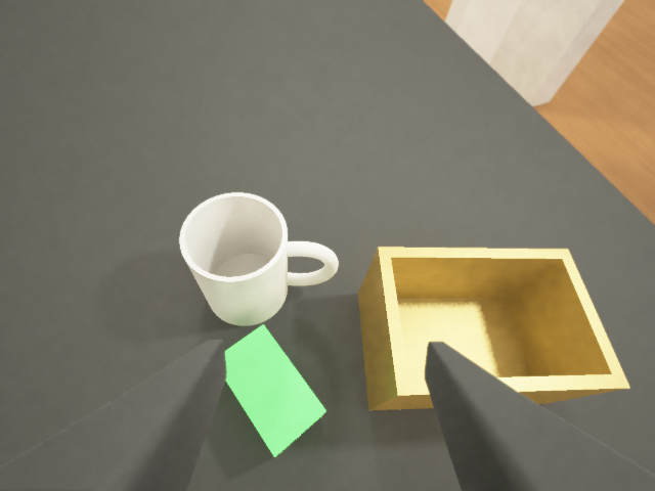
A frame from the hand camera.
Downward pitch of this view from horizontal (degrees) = 59
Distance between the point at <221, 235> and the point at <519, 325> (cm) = 24.6
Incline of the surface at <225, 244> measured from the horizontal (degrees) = 90
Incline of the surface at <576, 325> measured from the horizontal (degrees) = 90
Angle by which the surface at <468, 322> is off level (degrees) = 0
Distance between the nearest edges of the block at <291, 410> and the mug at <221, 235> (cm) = 1.4
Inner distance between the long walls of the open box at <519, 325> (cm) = 7.5
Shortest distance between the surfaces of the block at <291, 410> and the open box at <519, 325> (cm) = 3.4
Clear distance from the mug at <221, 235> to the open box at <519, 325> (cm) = 2.3
